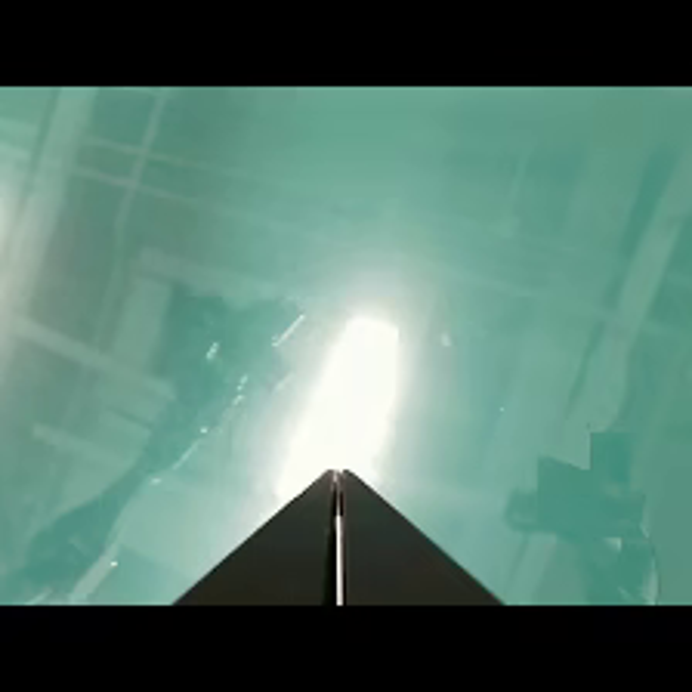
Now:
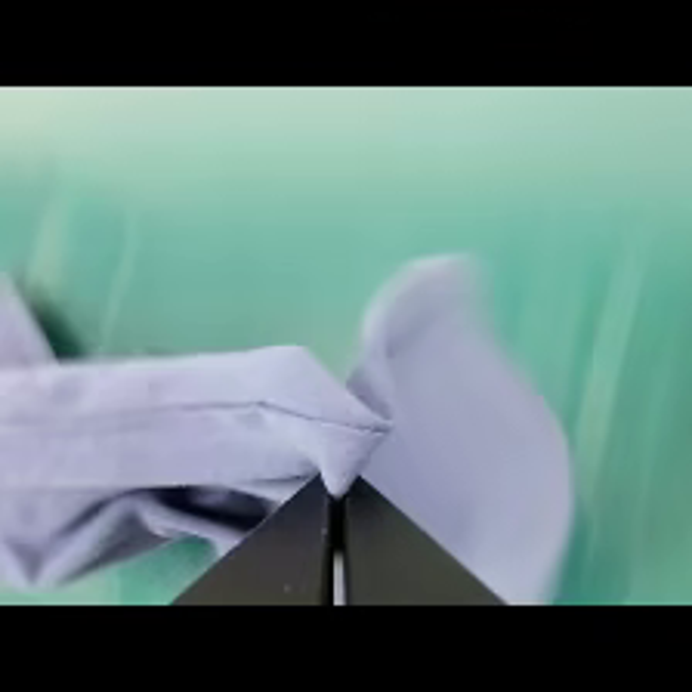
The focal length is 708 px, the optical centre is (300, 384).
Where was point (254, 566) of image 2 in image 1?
on the gripper
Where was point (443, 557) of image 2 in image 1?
on the gripper
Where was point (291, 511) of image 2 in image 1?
on the gripper
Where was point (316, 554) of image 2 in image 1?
on the gripper
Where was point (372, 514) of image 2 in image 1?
on the gripper
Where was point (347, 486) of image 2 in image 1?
on the gripper
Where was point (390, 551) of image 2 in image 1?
on the gripper
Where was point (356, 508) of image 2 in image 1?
on the gripper
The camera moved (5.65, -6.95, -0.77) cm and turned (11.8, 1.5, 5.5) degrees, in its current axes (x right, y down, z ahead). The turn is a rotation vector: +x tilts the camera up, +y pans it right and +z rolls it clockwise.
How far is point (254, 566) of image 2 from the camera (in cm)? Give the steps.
Same point in image 1: it moves with the camera, so can't triangulate
Depth by eye: about 11.6 cm
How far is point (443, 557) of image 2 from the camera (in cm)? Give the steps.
Same point in image 1: it moves with the camera, so can't triangulate
Depth by eye: about 11.9 cm
